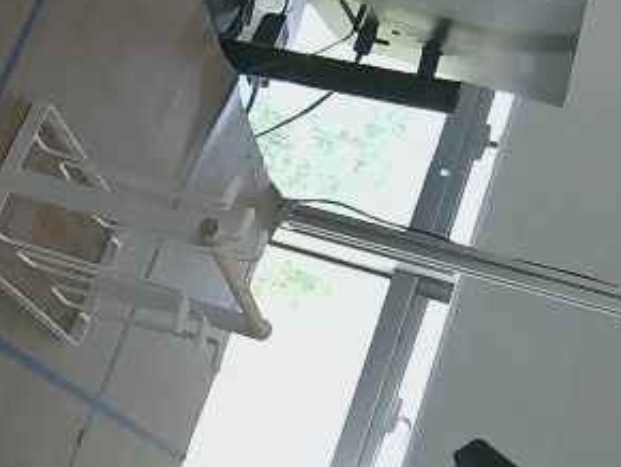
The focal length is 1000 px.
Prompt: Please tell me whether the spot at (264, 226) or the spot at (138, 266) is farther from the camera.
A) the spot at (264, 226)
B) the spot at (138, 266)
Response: A

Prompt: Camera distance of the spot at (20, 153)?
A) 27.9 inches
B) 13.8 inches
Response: A

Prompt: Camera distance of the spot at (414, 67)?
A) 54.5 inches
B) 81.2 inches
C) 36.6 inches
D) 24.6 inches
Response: A

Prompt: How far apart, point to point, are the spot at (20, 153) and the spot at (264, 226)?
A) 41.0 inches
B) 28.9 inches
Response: B

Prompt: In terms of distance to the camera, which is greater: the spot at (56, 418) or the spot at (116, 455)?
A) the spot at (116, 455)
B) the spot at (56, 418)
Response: A

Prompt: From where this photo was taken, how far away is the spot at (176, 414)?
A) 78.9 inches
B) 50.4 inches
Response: B

